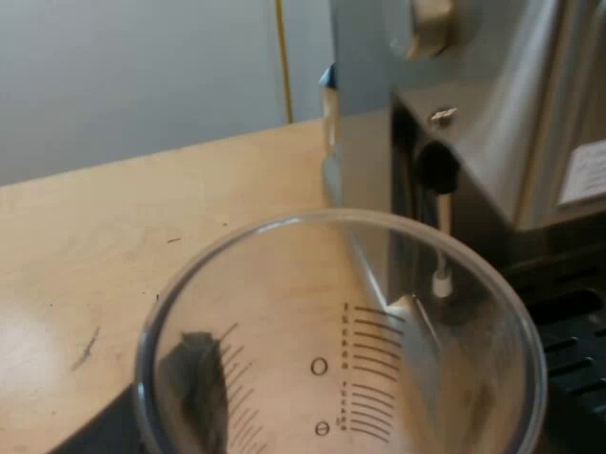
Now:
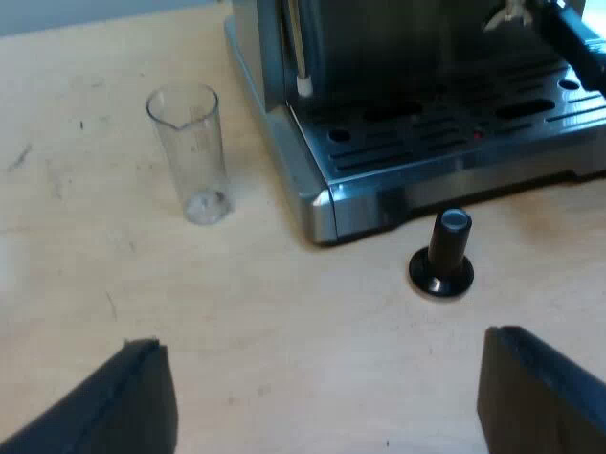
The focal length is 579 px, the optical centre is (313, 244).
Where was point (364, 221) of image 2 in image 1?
out of view
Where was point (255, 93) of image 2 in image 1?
[370, 272]
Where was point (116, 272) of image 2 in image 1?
out of view
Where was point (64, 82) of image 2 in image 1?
[135, 237]
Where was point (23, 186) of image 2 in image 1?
[88, 394]
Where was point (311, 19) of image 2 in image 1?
[460, 208]
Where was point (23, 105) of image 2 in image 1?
[88, 271]
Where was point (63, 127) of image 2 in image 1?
[135, 303]
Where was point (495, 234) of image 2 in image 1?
out of view
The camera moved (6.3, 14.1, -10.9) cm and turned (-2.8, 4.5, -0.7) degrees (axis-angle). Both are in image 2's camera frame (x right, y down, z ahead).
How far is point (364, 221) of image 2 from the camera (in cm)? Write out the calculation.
In image 1: out of view, so can't triangulate
Depth ≈ 46.6 cm
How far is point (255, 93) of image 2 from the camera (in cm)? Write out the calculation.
In image 1: (370, 272)
Lens distortion: small
Without the rotation = (370, 272) rotated by (2.8, -4.5, 0.7) degrees = (324, 244)
Disparity in y = 244 − 93 = 151 px
Pixels from centre = 244 − 244 = 0 px
Depth = (focal length × move down − pixels from centre × move ahead) / disparity = (579 × 14.1 − 0 × (-10.9)) / 151 = (8163.9 − 0) / 151 = 8163.9 / 151 = 54.1 cm
